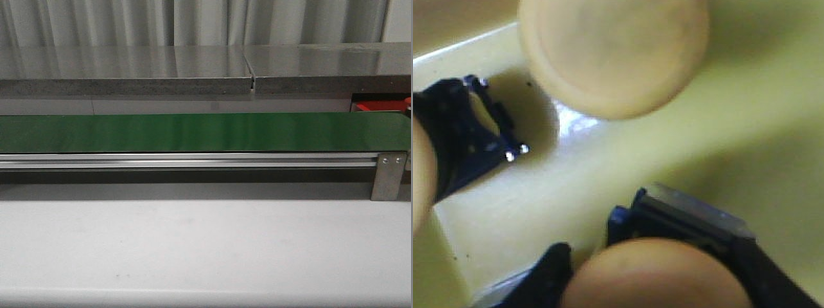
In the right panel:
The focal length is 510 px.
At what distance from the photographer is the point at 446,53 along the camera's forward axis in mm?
183

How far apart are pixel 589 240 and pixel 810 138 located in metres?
0.087

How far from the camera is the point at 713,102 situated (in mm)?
181

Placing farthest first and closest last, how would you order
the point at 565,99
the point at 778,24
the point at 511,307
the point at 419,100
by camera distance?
the point at 778,24 → the point at 419,100 → the point at 565,99 → the point at 511,307

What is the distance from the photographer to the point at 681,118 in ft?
0.597

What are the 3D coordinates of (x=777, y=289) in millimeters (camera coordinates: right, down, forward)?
(27, 23, 88)

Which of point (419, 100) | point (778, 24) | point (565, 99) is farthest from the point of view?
point (778, 24)

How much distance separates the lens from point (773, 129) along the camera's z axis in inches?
7.11

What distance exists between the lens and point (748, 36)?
177 millimetres

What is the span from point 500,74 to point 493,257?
0.066 m

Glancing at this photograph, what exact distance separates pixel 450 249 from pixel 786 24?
0.143 metres

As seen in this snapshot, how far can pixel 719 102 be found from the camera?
18.1cm

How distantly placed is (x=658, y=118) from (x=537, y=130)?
0.043 metres

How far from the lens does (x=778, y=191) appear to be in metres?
0.183

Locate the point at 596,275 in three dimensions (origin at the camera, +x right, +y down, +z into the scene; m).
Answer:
(-0.004, 0.021, 0.090)

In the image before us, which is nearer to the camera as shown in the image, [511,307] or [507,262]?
[511,307]

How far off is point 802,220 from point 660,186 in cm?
5.3

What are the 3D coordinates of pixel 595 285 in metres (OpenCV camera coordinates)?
(-0.004, 0.022, 0.089)

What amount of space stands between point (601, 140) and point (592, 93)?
77mm

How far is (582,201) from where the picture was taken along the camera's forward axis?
0.187 metres

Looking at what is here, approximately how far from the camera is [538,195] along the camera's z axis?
18.8 centimetres

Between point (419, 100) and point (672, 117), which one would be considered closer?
point (419, 100)

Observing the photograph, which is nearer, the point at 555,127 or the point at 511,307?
the point at 511,307
